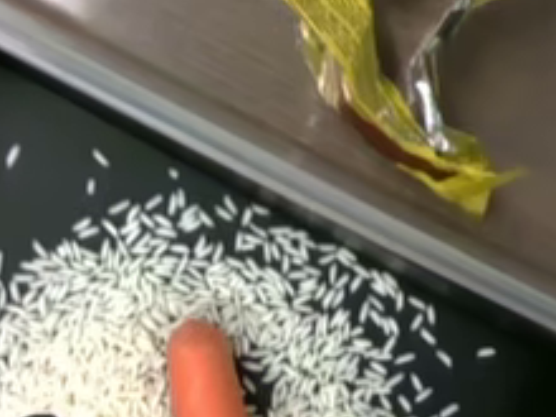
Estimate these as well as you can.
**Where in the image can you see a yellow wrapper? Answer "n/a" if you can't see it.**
(362, 41)

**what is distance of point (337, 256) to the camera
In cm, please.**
27.1 cm

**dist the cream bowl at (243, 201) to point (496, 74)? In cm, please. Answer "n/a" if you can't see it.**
n/a

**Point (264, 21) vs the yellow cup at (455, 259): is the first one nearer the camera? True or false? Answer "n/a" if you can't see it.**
n/a

